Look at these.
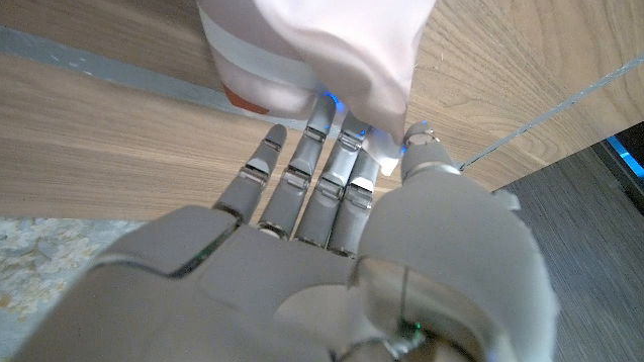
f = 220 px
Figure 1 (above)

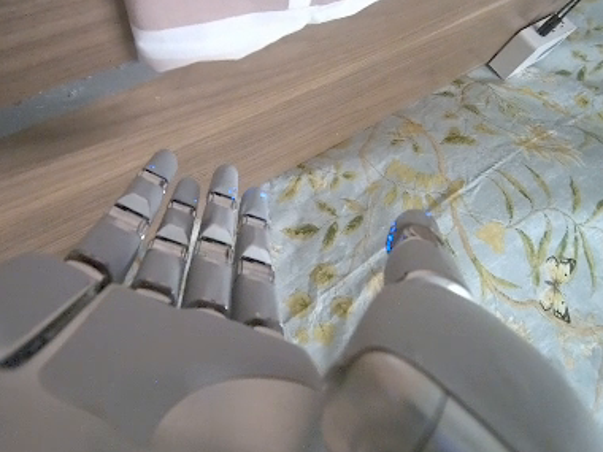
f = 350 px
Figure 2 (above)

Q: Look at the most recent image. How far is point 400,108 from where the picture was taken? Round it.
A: 25 inches
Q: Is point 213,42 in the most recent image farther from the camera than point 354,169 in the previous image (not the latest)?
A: yes
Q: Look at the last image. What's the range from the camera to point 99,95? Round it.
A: 8 inches
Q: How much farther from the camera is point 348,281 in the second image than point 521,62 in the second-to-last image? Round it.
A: 10 inches
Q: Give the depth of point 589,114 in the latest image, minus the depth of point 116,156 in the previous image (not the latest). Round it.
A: 20 inches
